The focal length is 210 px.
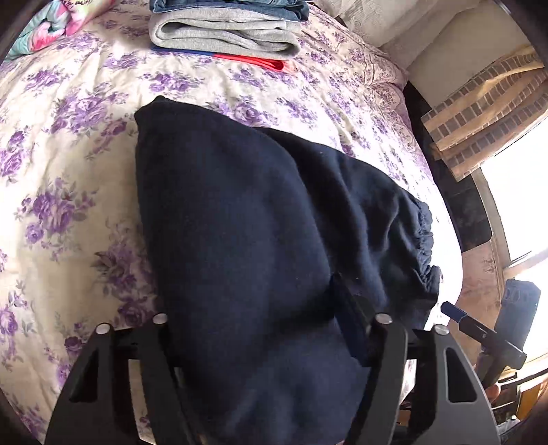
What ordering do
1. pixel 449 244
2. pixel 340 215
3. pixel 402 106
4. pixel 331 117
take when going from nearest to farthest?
pixel 340 215 → pixel 331 117 → pixel 449 244 → pixel 402 106

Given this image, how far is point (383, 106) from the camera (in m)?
0.590

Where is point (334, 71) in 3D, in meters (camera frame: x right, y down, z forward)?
(0.161, -0.397, 0.438)

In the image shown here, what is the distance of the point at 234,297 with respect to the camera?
80mm

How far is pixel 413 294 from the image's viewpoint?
0.489 feet

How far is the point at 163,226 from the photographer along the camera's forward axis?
8.3 centimetres

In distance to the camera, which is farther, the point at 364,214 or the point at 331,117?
the point at 331,117

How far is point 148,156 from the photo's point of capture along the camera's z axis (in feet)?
0.302

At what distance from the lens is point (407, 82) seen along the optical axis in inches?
25.70

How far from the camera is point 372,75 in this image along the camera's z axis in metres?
0.528

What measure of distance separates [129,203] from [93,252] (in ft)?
0.128

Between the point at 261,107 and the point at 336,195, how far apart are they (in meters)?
0.142

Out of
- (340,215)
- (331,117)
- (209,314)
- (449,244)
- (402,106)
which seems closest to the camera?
(209,314)

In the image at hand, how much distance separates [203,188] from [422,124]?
95.8 centimetres

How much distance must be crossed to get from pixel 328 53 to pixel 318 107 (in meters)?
0.347

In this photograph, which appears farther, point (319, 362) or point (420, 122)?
point (420, 122)

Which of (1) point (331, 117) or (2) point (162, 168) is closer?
(2) point (162, 168)

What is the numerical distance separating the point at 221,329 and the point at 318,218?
90 mm

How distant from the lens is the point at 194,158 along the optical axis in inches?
3.59

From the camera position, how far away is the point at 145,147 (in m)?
0.095

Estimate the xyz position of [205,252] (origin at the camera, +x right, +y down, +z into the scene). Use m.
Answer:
(-0.027, 0.012, 0.081)

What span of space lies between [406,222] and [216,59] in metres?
0.292

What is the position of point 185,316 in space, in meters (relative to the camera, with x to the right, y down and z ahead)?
(-0.034, 0.036, 0.071)
